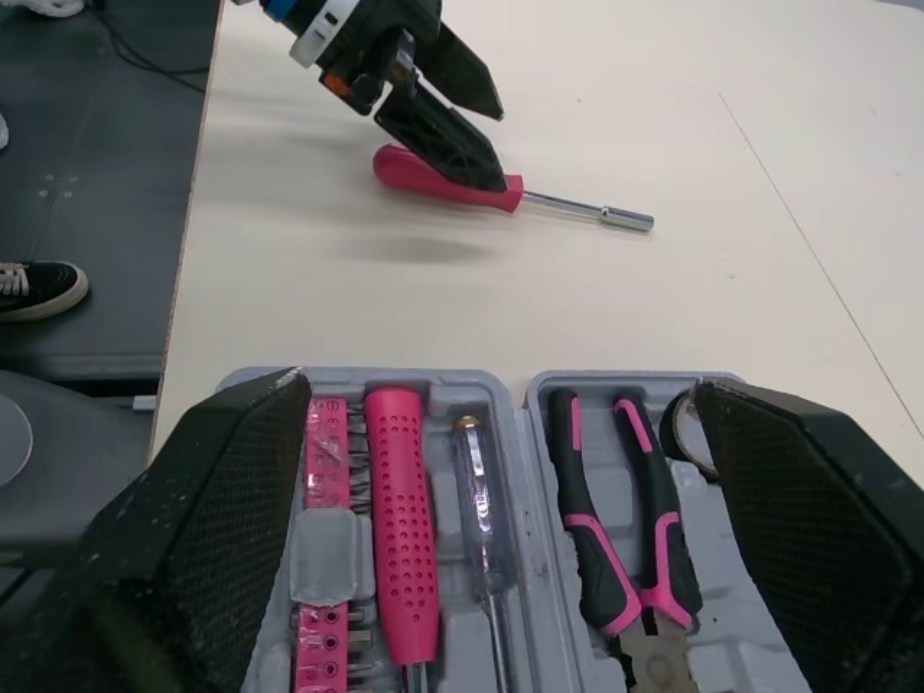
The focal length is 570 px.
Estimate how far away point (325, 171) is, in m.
0.334
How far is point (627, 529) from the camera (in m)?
0.233
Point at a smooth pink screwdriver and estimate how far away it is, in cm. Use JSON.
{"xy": [399, 169], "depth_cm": 32.0}
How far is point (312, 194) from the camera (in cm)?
32.2
